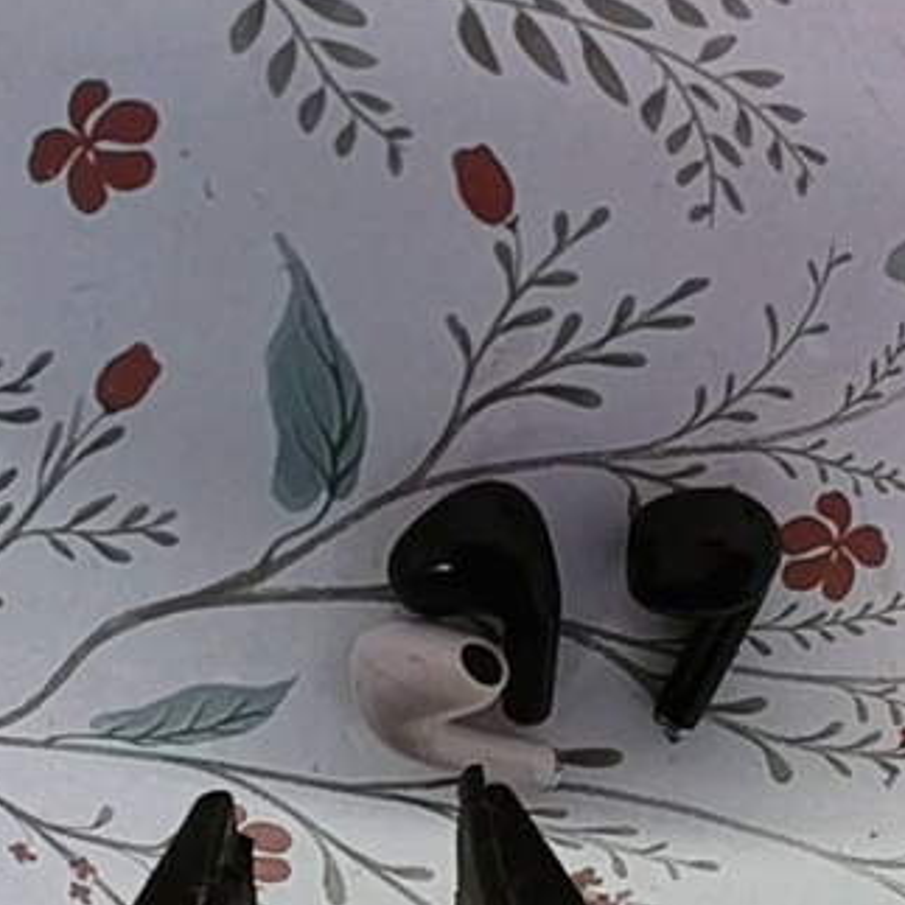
Say the depth of the white earbud near <421, 679>.
4.3 inches.

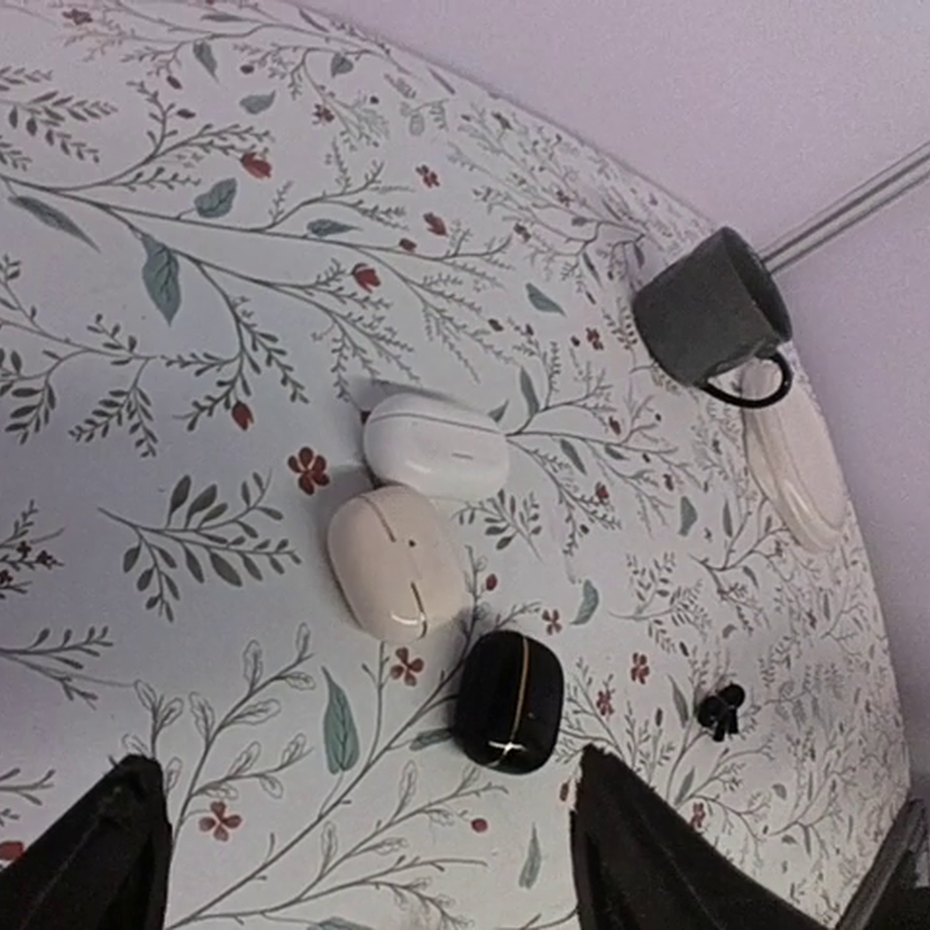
Say the depth of the black charging case near <510, 702>.
8.6 inches.

